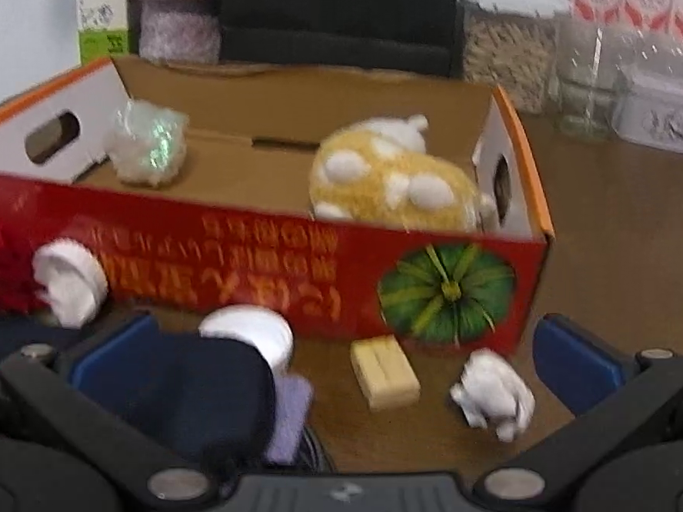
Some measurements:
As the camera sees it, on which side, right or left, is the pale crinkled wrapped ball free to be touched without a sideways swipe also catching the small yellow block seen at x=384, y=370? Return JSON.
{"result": "left"}
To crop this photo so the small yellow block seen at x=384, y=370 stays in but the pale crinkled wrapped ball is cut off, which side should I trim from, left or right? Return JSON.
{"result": "left"}
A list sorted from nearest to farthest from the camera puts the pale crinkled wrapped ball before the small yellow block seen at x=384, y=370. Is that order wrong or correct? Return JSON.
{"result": "wrong"}
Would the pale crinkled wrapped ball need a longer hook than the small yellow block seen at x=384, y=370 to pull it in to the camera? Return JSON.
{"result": "yes"}
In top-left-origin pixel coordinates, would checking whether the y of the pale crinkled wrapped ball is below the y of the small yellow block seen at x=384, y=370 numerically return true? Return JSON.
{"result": "yes"}
